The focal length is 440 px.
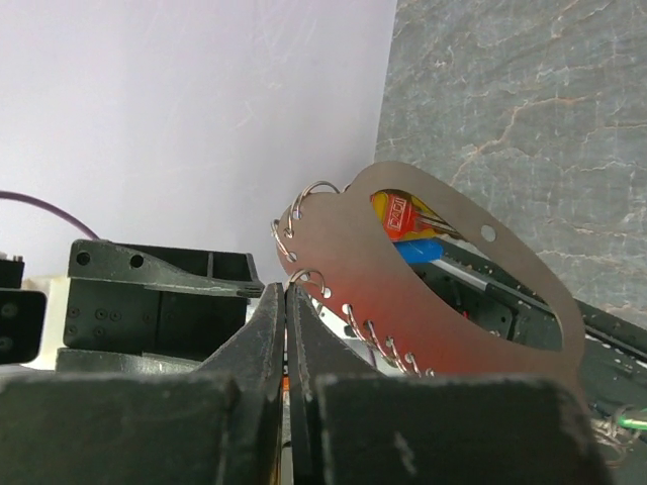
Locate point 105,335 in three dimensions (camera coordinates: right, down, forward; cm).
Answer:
(-12.3, 5.3, 23.6)

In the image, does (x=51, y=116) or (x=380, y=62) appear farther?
(x=380, y=62)

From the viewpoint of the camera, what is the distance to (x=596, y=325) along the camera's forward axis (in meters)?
0.41

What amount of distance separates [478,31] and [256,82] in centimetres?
33.5

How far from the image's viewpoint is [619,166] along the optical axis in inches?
15.45

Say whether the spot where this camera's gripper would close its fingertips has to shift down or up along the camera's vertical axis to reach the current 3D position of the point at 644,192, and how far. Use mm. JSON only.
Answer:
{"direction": "up", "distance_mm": 59}

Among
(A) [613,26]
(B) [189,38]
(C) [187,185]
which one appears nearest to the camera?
(A) [613,26]

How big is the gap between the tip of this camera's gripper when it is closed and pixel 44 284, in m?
0.17

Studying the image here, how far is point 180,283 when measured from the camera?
0.21m

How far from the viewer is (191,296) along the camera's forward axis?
24.7cm

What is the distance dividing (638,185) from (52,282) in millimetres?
446

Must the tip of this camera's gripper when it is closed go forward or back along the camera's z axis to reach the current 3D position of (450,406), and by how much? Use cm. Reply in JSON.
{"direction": "back", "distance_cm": 11.5}

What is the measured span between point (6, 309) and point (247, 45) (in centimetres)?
57.0

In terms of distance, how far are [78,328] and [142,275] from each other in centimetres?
5.4

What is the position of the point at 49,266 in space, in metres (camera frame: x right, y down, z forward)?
(-0.423, 0.037, 0.639)

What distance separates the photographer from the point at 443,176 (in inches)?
23.33

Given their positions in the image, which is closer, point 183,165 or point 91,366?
point 91,366

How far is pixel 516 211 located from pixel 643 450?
0.24 metres

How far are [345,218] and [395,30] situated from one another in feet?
2.02

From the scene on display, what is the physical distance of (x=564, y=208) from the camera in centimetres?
43.9

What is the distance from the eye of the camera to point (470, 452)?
3.1 cm

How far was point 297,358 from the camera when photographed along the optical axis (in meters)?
0.09

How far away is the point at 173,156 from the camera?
2.209 feet

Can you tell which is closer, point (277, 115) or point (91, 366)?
point (91, 366)

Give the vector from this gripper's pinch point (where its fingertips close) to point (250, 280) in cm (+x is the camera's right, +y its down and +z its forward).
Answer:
(-2.6, 0.2, 8.0)

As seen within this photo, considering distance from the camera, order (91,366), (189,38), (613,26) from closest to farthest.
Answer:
(91,366)
(613,26)
(189,38)

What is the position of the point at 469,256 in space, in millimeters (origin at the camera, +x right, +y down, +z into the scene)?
(181, 17, 557)
